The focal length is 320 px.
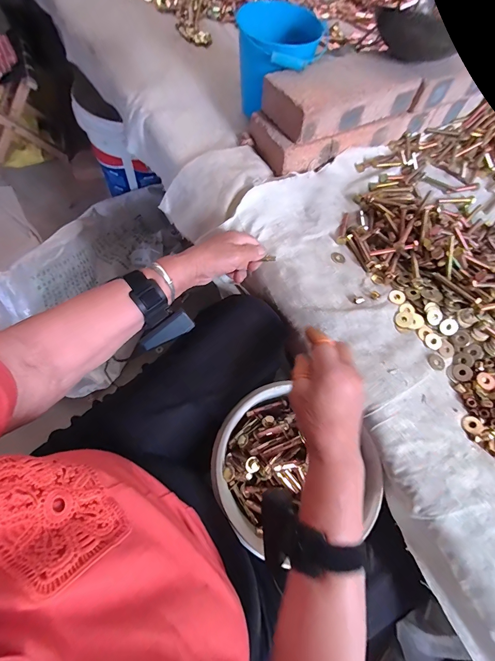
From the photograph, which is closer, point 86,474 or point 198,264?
point 86,474

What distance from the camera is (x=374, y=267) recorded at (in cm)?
46.1

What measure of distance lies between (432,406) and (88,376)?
2.557 feet

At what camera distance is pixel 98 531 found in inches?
9.14

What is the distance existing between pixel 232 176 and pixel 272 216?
86 mm

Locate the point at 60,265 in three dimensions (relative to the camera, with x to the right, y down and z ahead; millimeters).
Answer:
(-493, -171, 843)

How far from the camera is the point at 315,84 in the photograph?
18.66 inches

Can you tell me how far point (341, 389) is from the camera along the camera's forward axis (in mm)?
316

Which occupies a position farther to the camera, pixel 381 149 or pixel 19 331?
pixel 381 149

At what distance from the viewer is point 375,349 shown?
41.7 cm

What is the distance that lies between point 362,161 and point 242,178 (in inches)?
8.90

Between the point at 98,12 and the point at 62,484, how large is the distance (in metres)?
0.92

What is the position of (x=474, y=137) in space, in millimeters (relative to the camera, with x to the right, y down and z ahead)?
(432, -367, 608)

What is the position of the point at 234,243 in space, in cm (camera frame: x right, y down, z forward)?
(-1.7, -11.3, 41.9)

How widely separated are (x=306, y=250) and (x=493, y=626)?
472 millimetres

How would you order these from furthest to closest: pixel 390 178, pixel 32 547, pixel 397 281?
1. pixel 390 178
2. pixel 397 281
3. pixel 32 547

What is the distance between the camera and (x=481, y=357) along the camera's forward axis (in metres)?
0.41

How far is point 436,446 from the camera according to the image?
0.38 m

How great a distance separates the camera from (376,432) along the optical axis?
38.6cm

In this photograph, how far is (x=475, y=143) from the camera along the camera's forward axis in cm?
60.0

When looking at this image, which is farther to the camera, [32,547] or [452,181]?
[452,181]

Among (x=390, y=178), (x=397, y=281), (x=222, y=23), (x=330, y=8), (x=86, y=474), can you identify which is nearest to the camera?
(x=86, y=474)

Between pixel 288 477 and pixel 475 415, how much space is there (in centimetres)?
24.8
